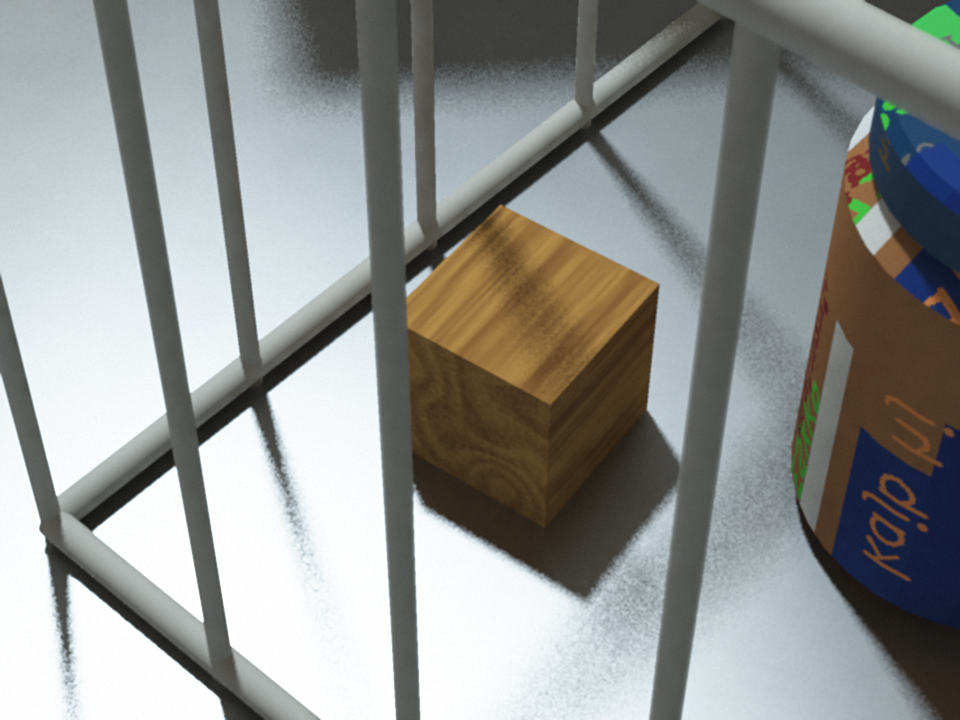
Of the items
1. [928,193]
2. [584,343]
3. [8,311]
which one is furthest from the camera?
[584,343]

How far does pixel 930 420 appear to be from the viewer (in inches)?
13.15

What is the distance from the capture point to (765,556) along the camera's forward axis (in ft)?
1.267

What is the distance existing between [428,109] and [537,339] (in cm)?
6.3

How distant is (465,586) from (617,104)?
5.57 inches

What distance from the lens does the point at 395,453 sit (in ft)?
0.875

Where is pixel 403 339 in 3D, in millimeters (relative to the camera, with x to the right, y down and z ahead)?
(-10, -3, 251)

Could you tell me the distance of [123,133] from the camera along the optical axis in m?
0.266

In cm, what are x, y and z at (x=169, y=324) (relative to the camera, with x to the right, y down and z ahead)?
(-4.5, -0.5, 29.5)

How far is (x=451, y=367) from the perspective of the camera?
374 mm

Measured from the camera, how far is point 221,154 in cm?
36.5

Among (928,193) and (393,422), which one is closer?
(393,422)

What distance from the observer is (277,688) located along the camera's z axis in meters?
0.358

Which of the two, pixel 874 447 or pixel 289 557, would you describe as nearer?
pixel 874 447

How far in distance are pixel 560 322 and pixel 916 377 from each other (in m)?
0.073

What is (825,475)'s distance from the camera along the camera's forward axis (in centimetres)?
37.0

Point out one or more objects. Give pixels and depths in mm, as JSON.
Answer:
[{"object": "block", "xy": [527, 362], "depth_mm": 369}]
